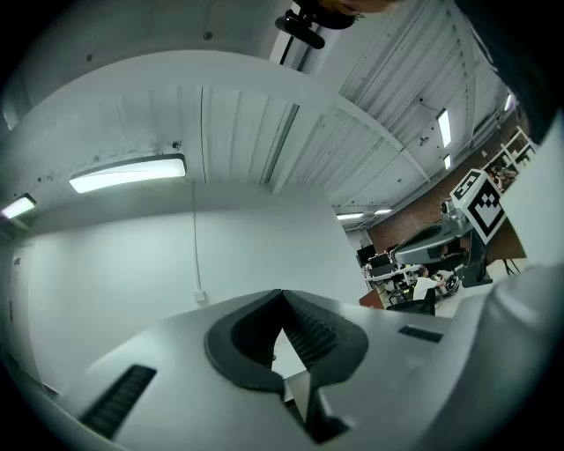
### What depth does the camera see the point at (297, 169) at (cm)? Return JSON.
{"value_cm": 182.7}

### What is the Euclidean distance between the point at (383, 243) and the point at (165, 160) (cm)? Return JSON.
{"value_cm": 726.0}

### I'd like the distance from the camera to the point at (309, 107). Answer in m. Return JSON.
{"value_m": 0.907}

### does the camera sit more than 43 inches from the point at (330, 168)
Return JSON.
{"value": true}

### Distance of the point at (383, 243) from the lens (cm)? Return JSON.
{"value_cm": 525.7}

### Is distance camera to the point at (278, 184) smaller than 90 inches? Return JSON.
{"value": true}

